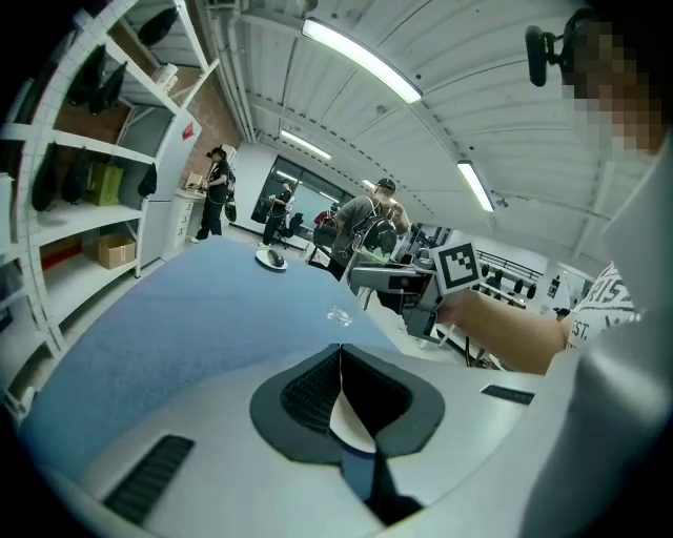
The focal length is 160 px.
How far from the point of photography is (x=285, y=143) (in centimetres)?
390.1

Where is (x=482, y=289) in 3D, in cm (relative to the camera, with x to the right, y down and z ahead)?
(279.8, 43.9, 243.4)

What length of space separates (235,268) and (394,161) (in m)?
3.553

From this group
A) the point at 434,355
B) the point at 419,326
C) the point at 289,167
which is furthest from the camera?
the point at 289,167

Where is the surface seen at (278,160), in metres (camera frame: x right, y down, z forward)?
(-1.849, -3.329, 4.225)

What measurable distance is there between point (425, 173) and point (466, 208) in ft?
4.306

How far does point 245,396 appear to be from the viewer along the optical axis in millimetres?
138

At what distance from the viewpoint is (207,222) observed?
2149mm

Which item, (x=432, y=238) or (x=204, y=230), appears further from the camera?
(x=432, y=238)

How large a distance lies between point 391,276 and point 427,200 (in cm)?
451.0

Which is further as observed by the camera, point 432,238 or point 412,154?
point 432,238

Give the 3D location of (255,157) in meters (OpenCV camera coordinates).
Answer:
(-2.446, -3.263, 3.836)

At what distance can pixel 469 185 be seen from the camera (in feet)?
7.083

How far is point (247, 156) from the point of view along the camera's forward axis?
3.713 m

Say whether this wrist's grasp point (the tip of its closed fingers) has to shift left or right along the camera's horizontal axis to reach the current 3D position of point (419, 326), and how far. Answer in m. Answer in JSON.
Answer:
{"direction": "right", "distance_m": 0.121}

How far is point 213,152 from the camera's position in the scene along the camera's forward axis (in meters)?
1.736

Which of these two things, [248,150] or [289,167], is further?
[289,167]

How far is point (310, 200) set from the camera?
4766 millimetres

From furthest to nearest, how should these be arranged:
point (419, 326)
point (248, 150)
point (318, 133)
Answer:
1. point (248, 150)
2. point (318, 133)
3. point (419, 326)

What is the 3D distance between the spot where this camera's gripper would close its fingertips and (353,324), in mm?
348

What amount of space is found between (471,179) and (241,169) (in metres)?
5.367

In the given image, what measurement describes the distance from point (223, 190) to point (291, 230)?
2.450 m

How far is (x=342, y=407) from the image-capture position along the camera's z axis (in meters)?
0.172

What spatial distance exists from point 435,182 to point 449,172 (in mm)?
532

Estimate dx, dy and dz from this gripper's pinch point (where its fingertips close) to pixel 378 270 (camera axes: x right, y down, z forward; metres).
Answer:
(0.049, -0.048, 0.111)

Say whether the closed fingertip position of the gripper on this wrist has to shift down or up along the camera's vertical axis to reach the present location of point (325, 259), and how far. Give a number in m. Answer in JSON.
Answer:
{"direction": "up", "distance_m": 0.178}

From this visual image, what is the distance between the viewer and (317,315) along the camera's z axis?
1.310ft
